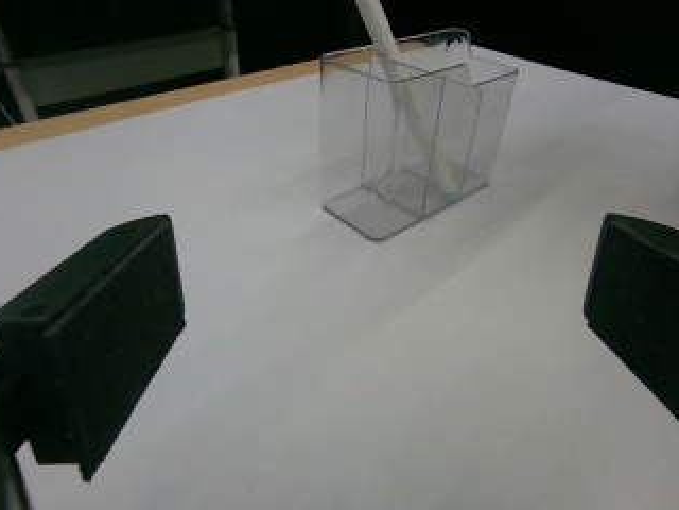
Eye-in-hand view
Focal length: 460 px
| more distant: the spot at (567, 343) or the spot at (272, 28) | The spot at (272, 28) |
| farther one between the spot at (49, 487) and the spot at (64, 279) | The spot at (49, 487) |
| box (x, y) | (416, 128) |
